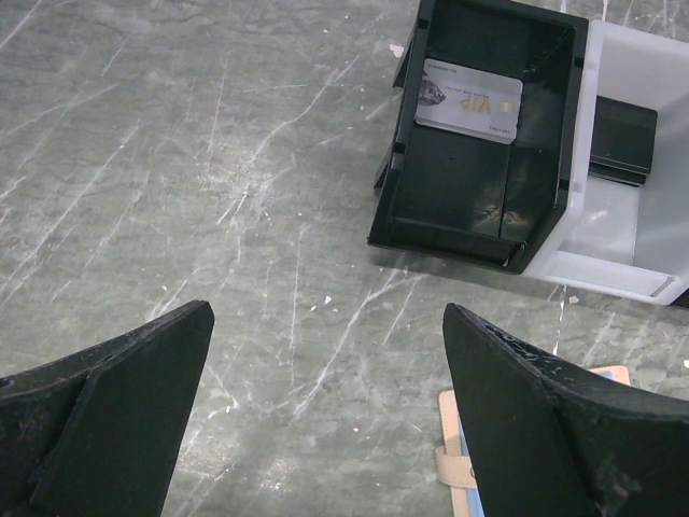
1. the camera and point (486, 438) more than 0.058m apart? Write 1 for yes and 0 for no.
1
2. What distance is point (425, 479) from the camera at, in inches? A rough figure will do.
13in
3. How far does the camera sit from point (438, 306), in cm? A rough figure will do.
34cm
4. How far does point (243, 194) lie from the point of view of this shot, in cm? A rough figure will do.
34cm
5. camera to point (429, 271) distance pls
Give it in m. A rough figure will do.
0.34m
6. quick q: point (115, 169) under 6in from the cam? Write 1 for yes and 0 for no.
0
